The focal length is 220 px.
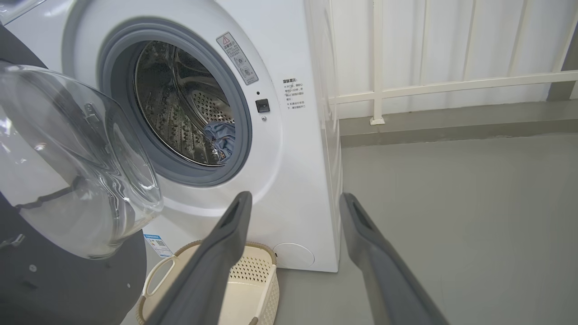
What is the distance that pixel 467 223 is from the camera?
59.4 cm

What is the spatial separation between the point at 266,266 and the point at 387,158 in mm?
716

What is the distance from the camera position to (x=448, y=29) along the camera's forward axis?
0.87 metres

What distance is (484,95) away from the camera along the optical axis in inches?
40.15

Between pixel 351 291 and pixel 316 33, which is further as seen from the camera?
pixel 351 291

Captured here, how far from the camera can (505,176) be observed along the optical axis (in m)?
0.72

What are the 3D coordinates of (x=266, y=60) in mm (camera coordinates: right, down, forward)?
(-33, -147, 316)

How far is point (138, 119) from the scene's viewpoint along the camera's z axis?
0.49 metres

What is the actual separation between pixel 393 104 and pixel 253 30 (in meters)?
1.02

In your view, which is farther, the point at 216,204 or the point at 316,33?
the point at 216,204

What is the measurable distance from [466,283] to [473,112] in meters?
0.90

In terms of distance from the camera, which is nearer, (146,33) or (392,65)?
(146,33)

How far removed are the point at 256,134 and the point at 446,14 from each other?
989 mm

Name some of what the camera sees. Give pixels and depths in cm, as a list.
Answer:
- white railing (428, 86): 96.4 cm
- basket (252, 275): 54.2 cm

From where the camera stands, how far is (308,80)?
0.32m

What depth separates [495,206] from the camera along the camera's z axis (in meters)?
0.62

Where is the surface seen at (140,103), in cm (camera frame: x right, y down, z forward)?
(-34.2, -13.5, 49.7)

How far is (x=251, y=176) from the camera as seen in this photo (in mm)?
454
